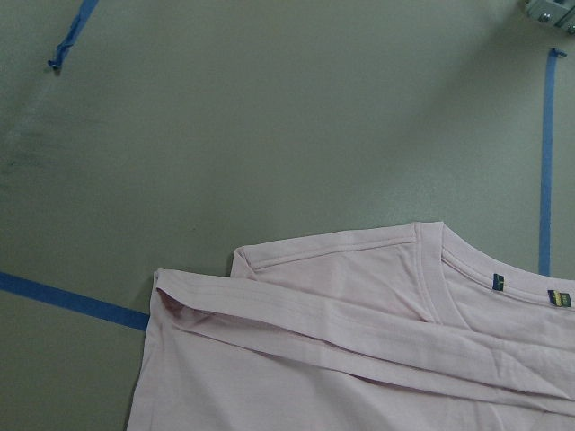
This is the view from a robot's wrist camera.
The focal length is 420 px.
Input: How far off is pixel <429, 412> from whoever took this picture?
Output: 274 millimetres.
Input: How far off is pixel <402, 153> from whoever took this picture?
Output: 336 millimetres.
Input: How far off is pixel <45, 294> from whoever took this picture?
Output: 253 millimetres.
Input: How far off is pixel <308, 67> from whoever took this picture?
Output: 344 millimetres.
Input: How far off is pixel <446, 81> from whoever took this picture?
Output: 369 millimetres.
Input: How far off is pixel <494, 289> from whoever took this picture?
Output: 313 millimetres.
